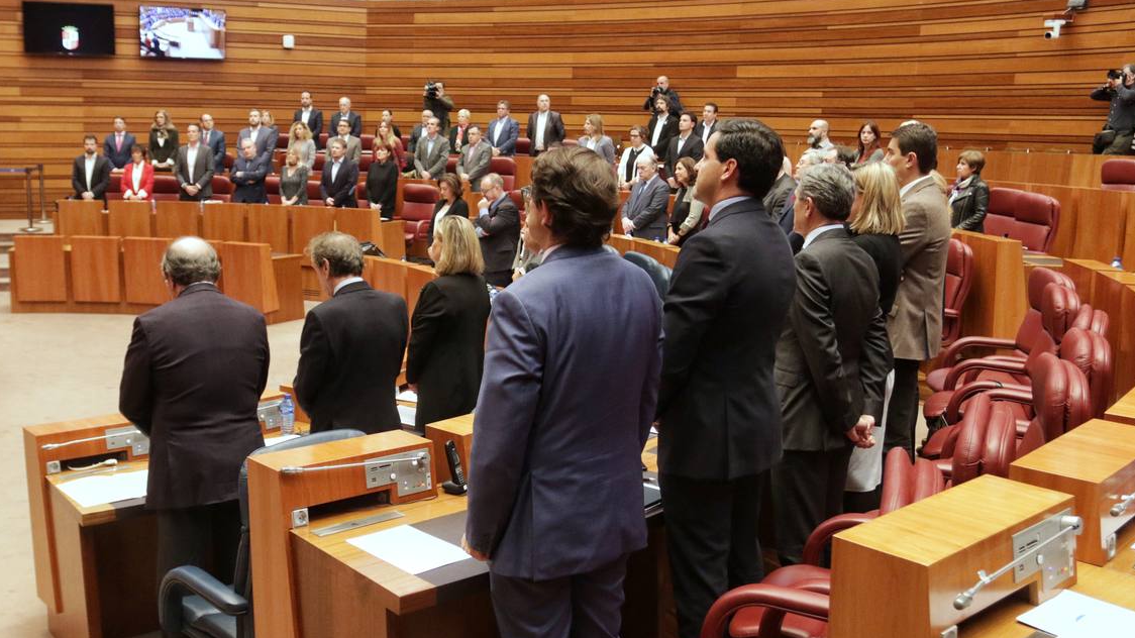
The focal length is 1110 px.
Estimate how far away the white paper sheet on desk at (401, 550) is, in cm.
217.8
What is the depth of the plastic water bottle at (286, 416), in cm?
374.8
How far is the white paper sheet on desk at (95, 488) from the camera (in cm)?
329.5
